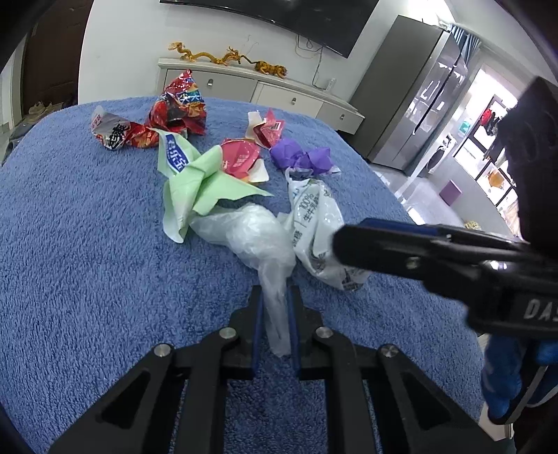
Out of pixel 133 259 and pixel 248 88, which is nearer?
pixel 133 259

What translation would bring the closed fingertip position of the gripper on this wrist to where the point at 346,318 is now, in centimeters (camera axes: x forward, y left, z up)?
(1.2, -5.2, -2.6)

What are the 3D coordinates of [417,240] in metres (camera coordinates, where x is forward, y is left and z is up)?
(0.071, -0.056, -0.002)

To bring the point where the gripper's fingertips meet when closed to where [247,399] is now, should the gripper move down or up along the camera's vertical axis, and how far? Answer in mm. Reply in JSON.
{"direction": "down", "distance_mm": 51}

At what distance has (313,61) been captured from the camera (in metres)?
1.36

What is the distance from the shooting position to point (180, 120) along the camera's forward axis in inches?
6.60

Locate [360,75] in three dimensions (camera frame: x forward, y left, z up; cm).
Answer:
(161.1, -86.6, 163.6)

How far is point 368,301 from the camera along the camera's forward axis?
160 mm

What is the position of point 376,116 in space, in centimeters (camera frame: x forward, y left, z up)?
(166.6, -97.4, 114.8)

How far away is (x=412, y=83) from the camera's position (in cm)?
125.1

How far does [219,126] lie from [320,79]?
1.87 m

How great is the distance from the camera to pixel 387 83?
4.774 feet

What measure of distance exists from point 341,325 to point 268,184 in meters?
0.14

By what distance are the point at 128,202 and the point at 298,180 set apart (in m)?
0.17

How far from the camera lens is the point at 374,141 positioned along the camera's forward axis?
1.78 metres

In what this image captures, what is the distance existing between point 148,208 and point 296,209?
0.11 meters

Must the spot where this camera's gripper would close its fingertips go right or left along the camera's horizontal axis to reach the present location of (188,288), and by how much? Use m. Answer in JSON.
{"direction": "left", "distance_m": 0.052}

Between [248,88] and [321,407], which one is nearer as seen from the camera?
[321,407]

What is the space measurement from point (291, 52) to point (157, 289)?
1.84m

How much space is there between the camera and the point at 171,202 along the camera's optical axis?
13.2 cm

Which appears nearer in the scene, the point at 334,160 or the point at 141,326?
the point at 141,326

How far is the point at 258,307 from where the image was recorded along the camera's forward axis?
0.09m

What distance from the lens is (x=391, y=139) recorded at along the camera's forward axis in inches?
66.51

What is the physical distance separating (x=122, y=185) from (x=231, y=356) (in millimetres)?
160

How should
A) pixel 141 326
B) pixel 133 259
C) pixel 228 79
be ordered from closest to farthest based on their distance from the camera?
pixel 141 326 → pixel 133 259 → pixel 228 79

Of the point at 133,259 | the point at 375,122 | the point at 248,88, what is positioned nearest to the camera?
the point at 133,259

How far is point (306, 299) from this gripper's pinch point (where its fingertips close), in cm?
2.6
